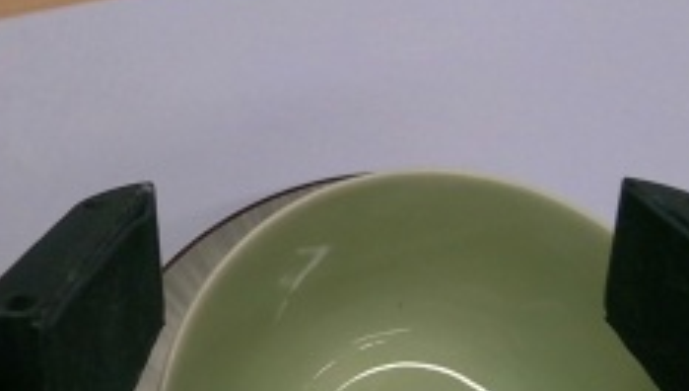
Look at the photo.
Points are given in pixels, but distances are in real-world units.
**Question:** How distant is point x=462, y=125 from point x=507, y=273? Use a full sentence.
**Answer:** The actual distance between point x=507, y=273 and point x=462, y=125 is close to 10.5 cm.

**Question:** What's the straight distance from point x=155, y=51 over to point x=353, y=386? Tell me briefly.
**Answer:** The distance separating point x=155, y=51 and point x=353, y=386 is roughly 17.2 cm.

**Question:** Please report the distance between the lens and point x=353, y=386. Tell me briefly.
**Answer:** The camera depth at point x=353, y=386 is 19.2 cm.

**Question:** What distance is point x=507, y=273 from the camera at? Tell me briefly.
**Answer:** The depth of point x=507, y=273 is 17.4 cm.

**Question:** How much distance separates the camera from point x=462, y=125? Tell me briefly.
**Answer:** Point x=462, y=125 has a depth from the camera of 26.6 cm.

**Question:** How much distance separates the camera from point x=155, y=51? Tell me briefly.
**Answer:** Measured from the camera, point x=155, y=51 is 27.9 cm away.

